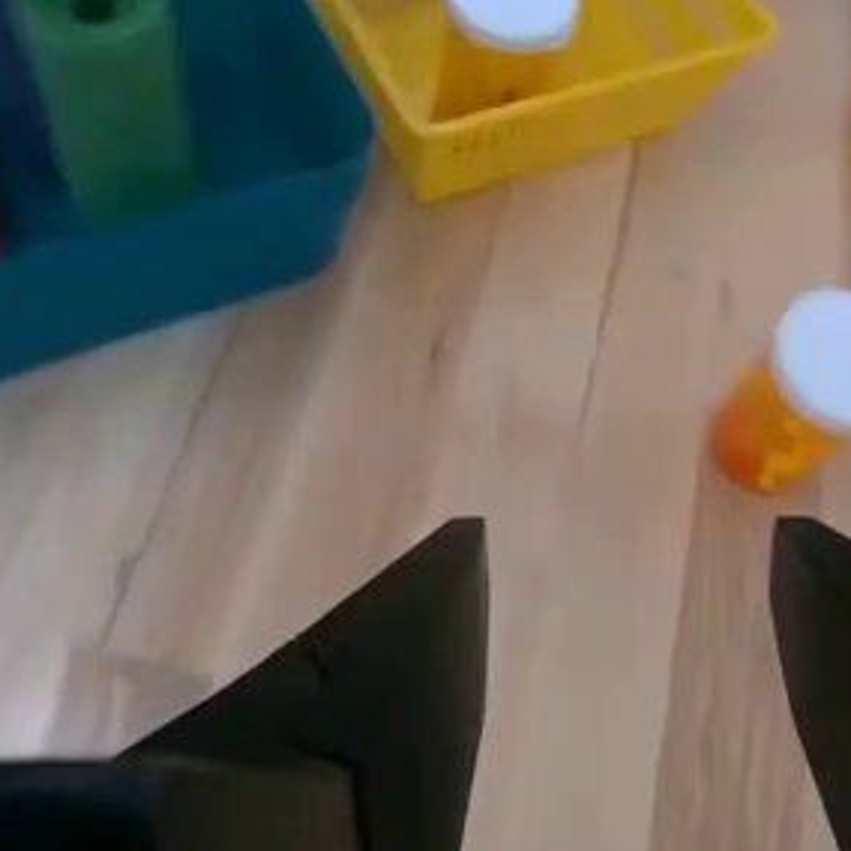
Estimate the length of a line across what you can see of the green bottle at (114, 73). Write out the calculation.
True size ≈ 3.8 cm
Edge pixels: (39, 98), (178, 52)
Size in pixels = √((178 − 39)² + (98 − 52)²) = 146 px
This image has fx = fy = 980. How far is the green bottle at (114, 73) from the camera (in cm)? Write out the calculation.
Distance = focal length × true size / size in pixels = 980 × 3.8 / 146 = 25.5 cm
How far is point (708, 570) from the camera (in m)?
0.322
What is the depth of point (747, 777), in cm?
29.5
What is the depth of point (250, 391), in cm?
31.4
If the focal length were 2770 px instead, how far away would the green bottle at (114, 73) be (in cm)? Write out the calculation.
Distance = focal length × true size / size in pixels = 2770 × 3.8 / 146 = 72.1 cm
